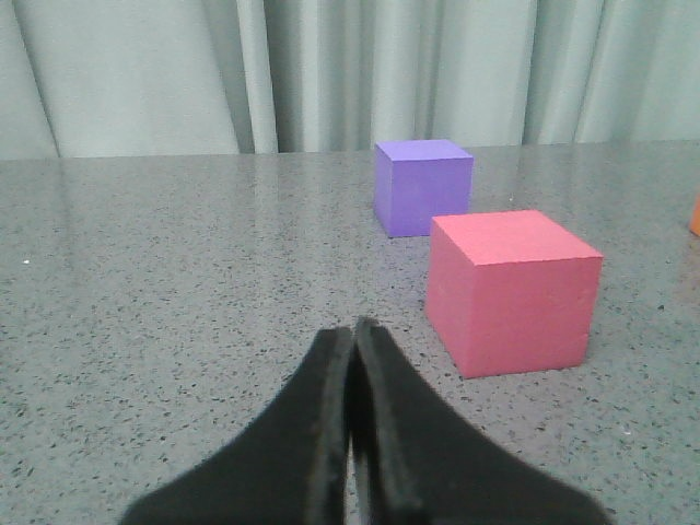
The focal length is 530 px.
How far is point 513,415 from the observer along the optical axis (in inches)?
9.00

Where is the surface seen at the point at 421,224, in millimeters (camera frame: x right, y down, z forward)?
(53, -10, 403)

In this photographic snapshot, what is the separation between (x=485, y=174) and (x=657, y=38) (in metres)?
0.335

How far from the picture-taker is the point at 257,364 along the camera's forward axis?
0.850 feet

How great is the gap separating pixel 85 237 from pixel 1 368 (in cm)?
16.1

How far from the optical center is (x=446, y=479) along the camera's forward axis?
6.3 centimetres

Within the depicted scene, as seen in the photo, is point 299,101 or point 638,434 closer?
point 638,434

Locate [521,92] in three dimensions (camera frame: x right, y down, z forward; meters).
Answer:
(0.207, -0.177, 0.655)

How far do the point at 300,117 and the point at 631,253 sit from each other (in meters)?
0.417

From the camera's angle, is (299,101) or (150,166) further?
(299,101)

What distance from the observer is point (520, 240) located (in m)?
0.252

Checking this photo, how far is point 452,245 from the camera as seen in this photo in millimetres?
253

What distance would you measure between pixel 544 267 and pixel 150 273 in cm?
24.2

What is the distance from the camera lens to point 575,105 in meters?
0.676

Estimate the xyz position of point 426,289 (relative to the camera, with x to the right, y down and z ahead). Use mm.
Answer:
(46, 31, 329)

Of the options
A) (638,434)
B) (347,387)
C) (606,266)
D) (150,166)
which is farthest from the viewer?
(150,166)

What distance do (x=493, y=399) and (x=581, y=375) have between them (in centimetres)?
4.8

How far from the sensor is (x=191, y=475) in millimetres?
64

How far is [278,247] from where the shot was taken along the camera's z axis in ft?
1.266

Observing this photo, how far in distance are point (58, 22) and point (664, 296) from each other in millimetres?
600

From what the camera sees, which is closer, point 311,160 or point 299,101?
point 311,160

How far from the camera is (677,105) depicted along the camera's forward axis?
712 millimetres

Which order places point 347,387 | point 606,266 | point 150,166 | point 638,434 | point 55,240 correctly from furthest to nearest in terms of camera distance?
point 150,166 → point 55,240 → point 606,266 → point 638,434 → point 347,387
